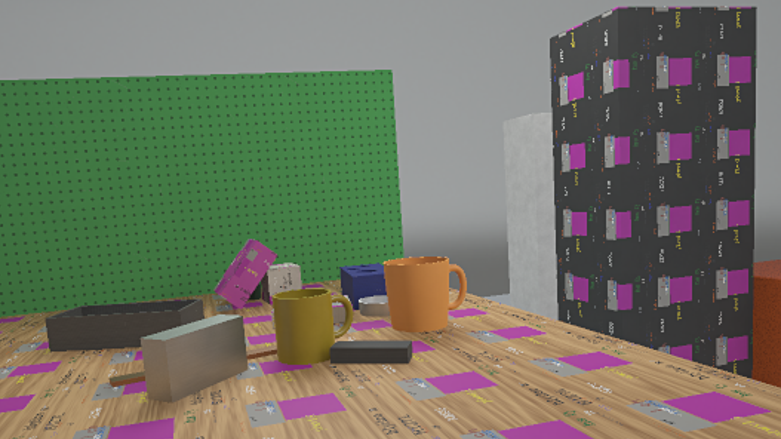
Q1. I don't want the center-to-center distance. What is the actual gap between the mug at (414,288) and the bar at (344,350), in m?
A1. 0.119

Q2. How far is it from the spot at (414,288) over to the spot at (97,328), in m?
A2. 0.462

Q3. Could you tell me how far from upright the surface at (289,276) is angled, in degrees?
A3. 0

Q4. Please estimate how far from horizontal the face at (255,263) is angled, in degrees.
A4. 90

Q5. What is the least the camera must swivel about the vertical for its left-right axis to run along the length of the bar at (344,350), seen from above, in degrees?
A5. 11

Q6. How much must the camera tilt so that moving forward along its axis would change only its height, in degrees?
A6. 87

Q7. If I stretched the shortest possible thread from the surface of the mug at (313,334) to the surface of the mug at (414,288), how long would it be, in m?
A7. 0.085

